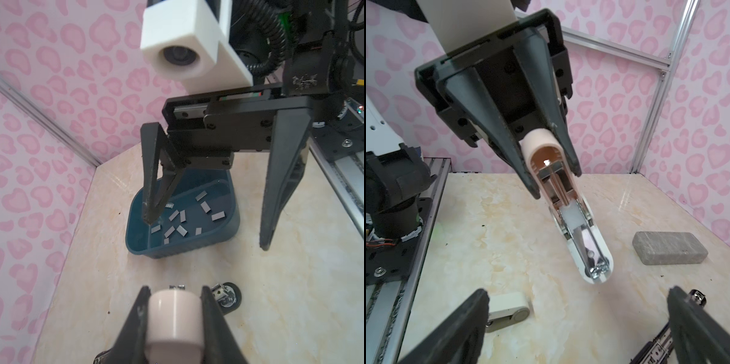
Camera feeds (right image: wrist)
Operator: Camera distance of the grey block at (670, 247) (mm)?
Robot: 447 mm
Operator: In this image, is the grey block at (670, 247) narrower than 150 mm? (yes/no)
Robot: Yes
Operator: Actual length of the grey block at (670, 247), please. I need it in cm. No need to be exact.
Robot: 17 cm
